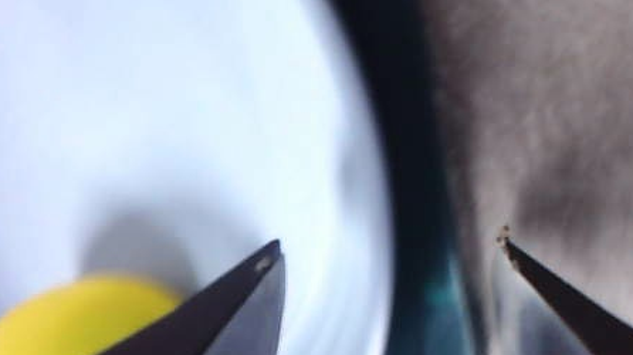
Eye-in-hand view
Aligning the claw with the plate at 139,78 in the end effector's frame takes 7.0 centimeters left and 2.2 centimeters up.
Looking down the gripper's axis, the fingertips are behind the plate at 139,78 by 6.6 centimeters.
